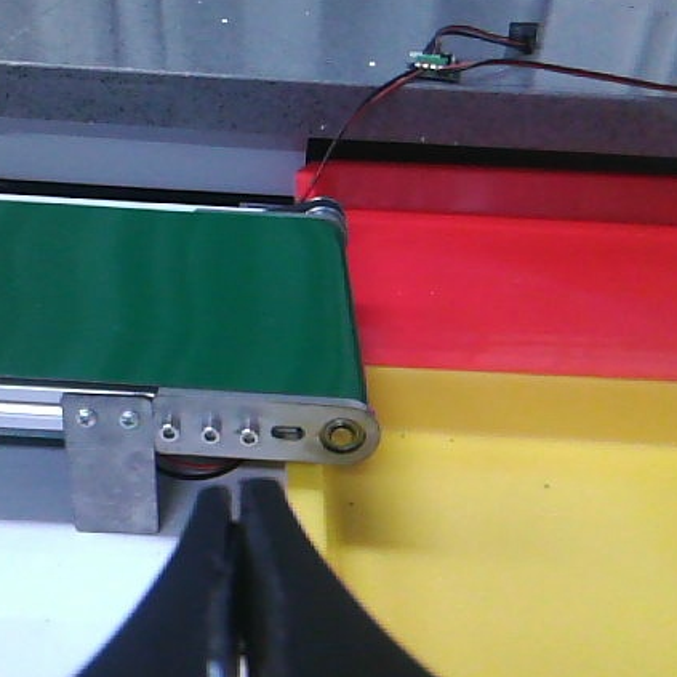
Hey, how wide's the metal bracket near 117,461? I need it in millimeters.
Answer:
Roughly 33 millimeters.
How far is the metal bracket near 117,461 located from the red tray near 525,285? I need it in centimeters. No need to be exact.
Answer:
Roughly 30 centimeters.
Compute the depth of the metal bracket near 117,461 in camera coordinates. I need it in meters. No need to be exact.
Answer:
Roughly 0.30 meters.
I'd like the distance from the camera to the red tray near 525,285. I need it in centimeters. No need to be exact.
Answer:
Roughly 49 centimeters.
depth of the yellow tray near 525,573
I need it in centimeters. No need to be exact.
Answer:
Roughly 30 centimeters.
